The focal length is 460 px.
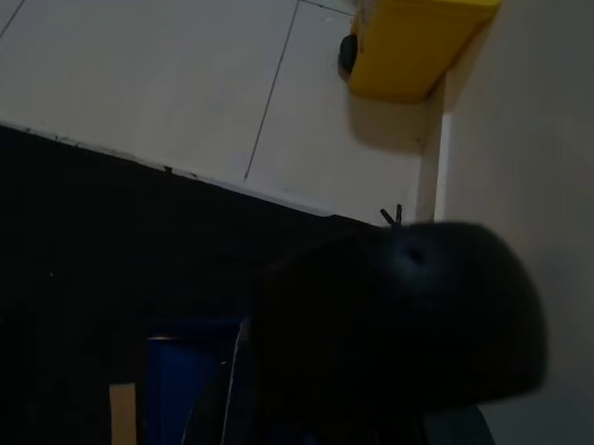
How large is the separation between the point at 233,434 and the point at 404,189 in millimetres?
868

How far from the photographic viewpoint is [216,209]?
808 mm

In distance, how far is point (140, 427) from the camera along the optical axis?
0.65 metres

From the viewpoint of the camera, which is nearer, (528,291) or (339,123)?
(528,291)

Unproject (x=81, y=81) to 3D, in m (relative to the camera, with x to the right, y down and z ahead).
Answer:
(-0.407, -0.266, 0.864)

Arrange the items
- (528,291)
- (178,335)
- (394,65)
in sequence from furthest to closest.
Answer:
(394,65) > (178,335) > (528,291)

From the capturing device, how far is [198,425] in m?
0.07

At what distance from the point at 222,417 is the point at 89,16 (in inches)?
41.12

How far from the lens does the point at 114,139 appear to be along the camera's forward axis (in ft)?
2.72

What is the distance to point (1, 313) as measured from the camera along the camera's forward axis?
667 mm

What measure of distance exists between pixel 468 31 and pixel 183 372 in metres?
0.73

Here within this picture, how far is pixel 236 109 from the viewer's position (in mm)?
902

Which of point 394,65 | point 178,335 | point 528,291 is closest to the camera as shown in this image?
point 528,291

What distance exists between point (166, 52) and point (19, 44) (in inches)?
10.74

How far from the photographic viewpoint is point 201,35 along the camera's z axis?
95.6 centimetres

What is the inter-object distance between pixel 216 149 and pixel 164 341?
0.36 metres

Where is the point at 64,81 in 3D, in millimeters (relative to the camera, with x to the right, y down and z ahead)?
(-437, -265, 858)

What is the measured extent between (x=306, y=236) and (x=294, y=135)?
0.696 feet

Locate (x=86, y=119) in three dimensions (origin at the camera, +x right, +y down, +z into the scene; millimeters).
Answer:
(-383, -187, 835)

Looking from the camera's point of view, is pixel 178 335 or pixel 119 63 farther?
pixel 119 63

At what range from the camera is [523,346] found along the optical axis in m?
0.05

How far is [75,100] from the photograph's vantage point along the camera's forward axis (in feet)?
2.78

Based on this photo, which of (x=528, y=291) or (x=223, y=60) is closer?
(x=528, y=291)
